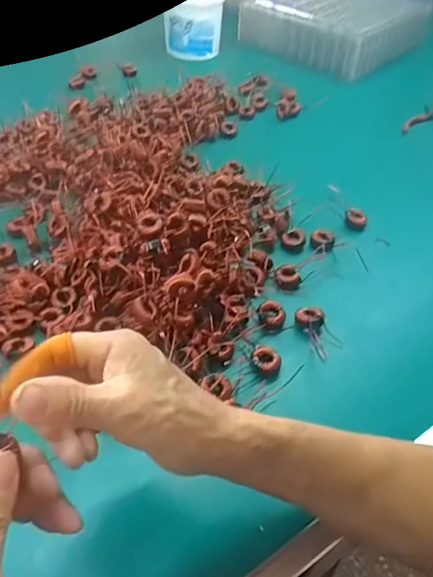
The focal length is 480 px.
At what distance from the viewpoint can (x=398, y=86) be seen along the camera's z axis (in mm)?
842

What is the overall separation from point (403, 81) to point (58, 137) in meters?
0.594

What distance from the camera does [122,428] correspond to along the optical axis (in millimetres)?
250

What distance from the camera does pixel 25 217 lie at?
1.810ft

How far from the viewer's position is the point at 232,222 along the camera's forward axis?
1.716ft

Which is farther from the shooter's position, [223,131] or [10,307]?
[223,131]

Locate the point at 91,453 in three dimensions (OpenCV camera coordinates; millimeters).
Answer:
(-75, 99, 286)

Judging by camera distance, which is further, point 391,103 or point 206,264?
point 391,103

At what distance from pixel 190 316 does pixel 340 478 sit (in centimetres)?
19.3

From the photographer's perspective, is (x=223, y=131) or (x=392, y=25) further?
(x=392, y=25)

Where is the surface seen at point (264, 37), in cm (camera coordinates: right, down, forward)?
(9.5, -49.8, 96.1)

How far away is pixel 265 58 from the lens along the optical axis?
0.945m

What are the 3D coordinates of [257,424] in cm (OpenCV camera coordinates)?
(2.4, 8.0, 28.3)

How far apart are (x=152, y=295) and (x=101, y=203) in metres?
0.119

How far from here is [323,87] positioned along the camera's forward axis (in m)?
0.910

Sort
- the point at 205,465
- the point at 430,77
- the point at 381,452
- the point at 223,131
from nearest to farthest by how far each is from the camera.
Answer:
the point at 205,465, the point at 381,452, the point at 223,131, the point at 430,77

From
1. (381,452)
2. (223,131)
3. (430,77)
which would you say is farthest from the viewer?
(430,77)

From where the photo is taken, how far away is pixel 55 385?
23.7 centimetres

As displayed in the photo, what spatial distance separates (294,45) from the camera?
36.16 inches

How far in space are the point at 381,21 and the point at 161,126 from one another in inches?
18.30

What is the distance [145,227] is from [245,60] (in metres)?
0.629

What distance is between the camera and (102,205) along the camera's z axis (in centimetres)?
48.9

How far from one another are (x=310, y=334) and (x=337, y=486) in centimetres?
18.4
